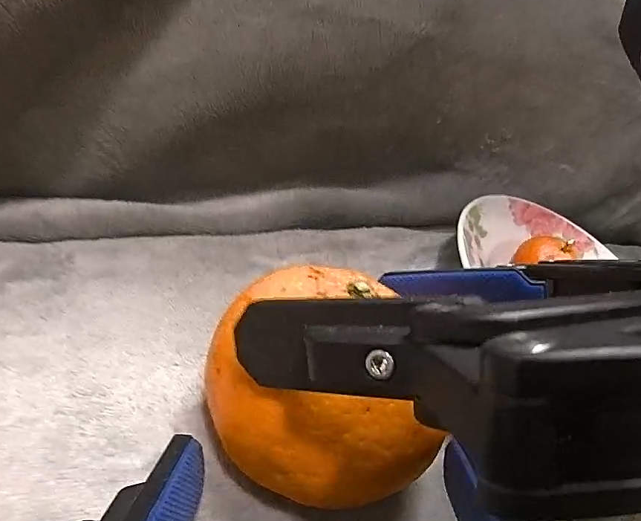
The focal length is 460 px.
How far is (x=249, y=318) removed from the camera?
88 mm

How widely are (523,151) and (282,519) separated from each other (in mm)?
246

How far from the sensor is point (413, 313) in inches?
2.57

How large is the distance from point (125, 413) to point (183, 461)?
1.42 inches

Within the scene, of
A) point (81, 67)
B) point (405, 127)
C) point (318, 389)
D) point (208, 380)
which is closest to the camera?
point (318, 389)

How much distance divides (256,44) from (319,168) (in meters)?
0.074

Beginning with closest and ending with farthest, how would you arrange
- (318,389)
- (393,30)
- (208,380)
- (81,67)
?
1. (318,389)
2. (208,380)
3. (81,67)
4. (393,30)

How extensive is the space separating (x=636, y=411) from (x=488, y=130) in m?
0.229

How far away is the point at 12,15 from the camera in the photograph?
10.5 centimetres

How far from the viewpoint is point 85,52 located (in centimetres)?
13.7

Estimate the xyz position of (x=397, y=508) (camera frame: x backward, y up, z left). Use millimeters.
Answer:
(-130, -79, -25)

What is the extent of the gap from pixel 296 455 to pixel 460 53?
0.579 feet

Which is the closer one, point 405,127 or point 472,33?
point 472,33

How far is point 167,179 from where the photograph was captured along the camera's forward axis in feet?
0.626

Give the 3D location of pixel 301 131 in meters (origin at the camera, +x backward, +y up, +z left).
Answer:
(-0.194, 0.057, 0.008)

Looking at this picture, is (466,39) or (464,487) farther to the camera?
(466,39)

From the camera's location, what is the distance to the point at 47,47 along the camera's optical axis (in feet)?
0.411

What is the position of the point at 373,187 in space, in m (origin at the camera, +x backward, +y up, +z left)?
(-0.242, 0.039, -0.028)

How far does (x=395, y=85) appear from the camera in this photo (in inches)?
7.39

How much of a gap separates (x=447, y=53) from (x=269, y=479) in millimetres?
179

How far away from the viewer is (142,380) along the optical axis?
0.443 feet

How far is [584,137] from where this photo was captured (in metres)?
0.262
